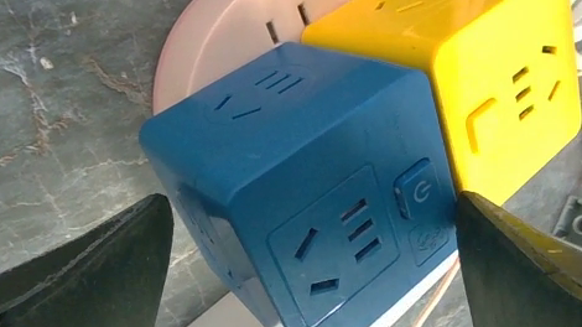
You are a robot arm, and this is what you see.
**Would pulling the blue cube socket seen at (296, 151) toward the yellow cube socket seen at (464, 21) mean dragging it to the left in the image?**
no

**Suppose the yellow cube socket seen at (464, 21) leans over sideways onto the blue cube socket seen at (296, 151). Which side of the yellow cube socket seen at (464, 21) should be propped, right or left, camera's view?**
left

